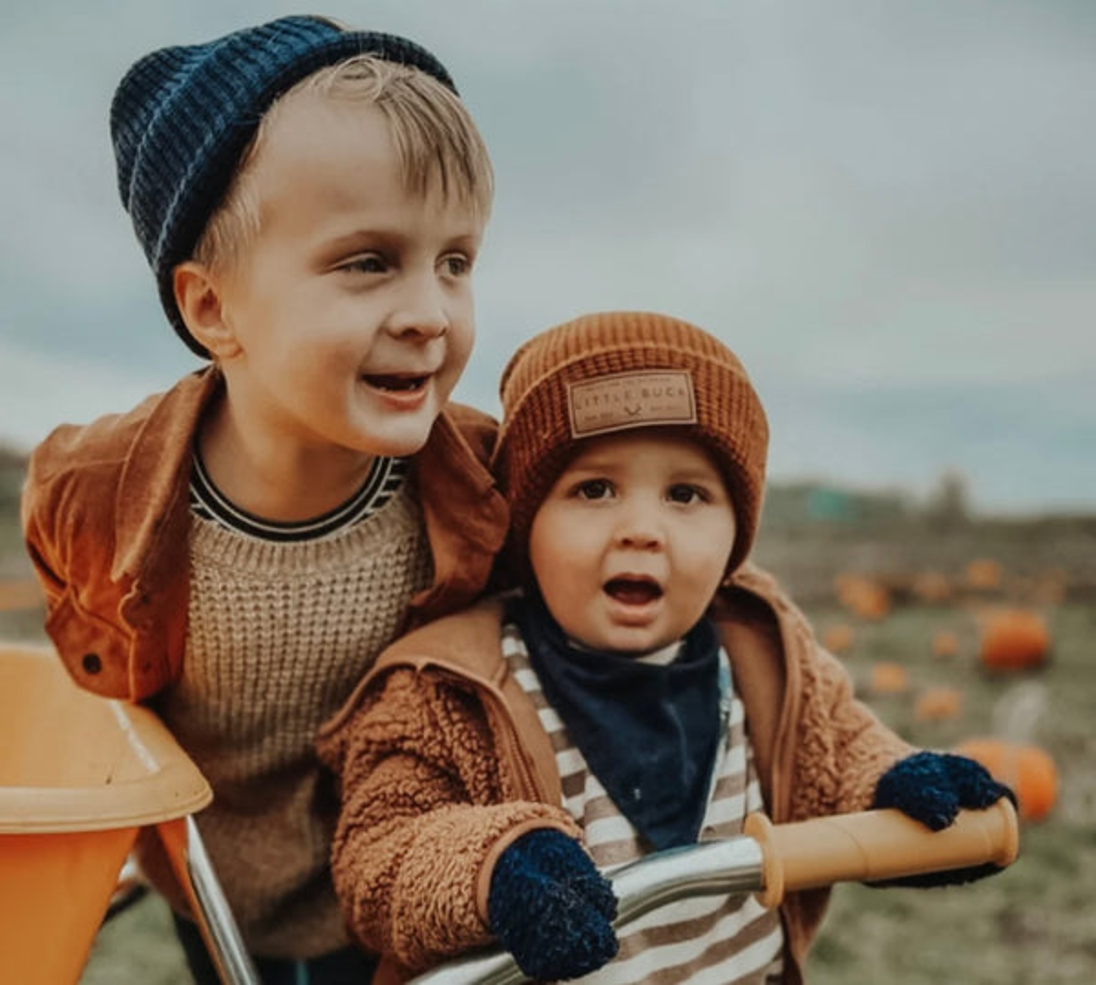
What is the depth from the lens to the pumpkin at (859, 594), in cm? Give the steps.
Edges: (837, 596), (890, 596)
Physical size across the view ≈ 26.9 cm
Size in the image = 890 - 837 = 53 px
Focal length ≈ 1360 px
Distance = focal length × physical size / size in the image = 1360 × 26.9 / 53 = 690.3 cm
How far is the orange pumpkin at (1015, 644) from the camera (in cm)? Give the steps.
Edges: (979, 640), (1051, 640)
Physical size across the view ≈ 29.6 cm
Size in the image = 1051 - 979 = 72 px
Distance = focal length × physical size / size in the image = 1360 × 29.6 / 72 = 559.1 cm
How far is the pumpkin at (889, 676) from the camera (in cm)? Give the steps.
Edges: (869, 678), (908, 678)
Physical size across the view ≈ 14.6 cm
Size in the image = 908 - 869 = 39 px
Distance = focal length × physical size / size in the image = 1360 × 14.6 / 39 = 509.1 cm
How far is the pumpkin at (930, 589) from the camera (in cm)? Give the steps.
Edges: (912, 587), (952, 587)
Physical size across the view ≈ 21.6 cm
Size in the image = 952 - 912 = 40 px
Distance = focal length × physical size / size in the image = 1360 × 21.6 / 40 = 734.4 cm
